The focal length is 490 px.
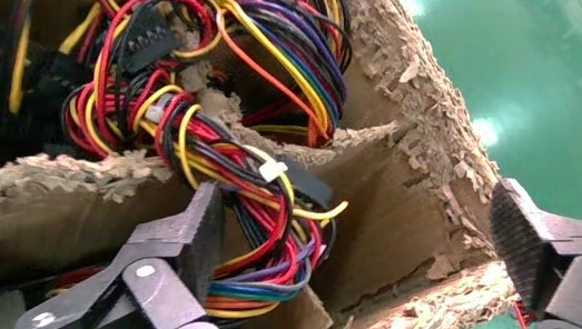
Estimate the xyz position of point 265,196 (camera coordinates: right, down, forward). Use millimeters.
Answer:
(-8, 10, 160)

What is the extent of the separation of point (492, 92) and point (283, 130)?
2.138 metres

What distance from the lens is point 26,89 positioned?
6.71 inches

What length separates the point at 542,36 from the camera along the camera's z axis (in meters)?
2.599

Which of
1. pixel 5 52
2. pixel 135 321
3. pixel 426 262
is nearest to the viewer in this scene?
pixel 135 321

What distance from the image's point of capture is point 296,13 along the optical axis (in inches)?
6.58

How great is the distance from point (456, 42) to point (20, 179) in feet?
7.442

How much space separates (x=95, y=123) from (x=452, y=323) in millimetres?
136

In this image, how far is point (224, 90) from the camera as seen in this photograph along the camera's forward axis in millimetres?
193

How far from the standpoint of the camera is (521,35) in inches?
98.35

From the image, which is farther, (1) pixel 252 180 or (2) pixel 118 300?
(1) pixel 252 180

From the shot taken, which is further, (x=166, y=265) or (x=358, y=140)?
(x=358, y=140)

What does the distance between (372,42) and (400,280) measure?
11.3 centimetres

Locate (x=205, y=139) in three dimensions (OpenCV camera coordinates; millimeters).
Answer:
(-28, -8, 161)

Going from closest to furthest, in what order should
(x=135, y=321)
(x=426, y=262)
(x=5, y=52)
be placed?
(x=135, y=321)
(x=5, y=52)
(x=426, y=262)

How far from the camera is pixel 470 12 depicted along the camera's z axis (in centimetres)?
234.3

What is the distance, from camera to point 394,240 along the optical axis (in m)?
0.231

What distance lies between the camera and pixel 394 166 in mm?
222

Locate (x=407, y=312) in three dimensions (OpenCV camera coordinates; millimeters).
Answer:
(38, 48, 153)

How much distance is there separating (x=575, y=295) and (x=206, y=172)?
0.370 feet

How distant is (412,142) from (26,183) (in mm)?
148

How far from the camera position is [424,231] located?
21.4 cm

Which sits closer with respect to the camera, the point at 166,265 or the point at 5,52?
the point at 166,265
